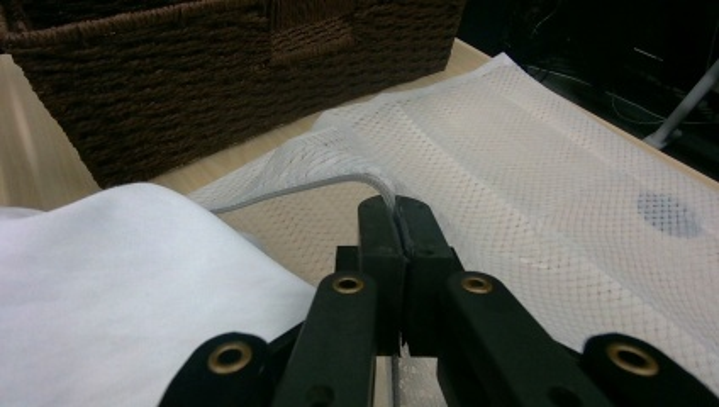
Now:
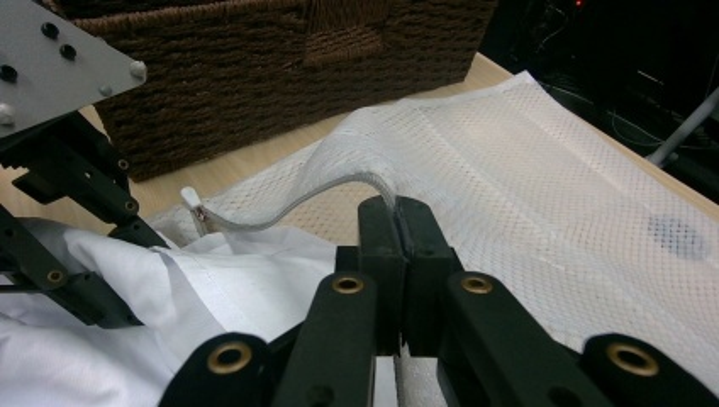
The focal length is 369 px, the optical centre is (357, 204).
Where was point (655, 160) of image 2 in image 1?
[657, 138]
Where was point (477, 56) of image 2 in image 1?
[456, 43]
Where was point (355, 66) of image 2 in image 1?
[326, 62]
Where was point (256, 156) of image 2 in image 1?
[232, 160]
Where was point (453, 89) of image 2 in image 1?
[433, 78]
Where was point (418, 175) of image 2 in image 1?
[396, 168]
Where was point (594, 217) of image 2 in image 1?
[580, 199]
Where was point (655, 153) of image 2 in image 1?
[657, 132]
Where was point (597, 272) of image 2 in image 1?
[583, 255]
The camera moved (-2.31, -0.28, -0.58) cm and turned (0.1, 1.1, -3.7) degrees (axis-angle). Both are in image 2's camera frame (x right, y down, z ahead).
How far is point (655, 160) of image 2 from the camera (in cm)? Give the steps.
Same point in image 1: (657, 138)
Lens distortion: small
Corrected for the turn = (657, 138) rotated by (-0.1, -1.1, 3.7) degrees = (649, 159)
Parallax in x = 649 - 655 = -6 px, too small to triangulate
Estimated depth: about 140.9 cm
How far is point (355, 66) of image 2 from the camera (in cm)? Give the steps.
Same point in image 1: (326, 62)
Lens distortion: small
Corrected for the turn = (326, 62) rotated by (-0.1, -1.1, 3.7) degrees = (328, 61)
Parallax in x = 328 - 355 = -27 px
Pixels from centre = 328 - 357 = -29 px
Depth = (focal length * move right - pixels from centre * move ahead) / parallax = (369 * (-2.31) - (-29) * (-0.58)) / (-27) = (-852.39 - 16.82) / (-27) = -869.21 / (-27) = 32.2 cm
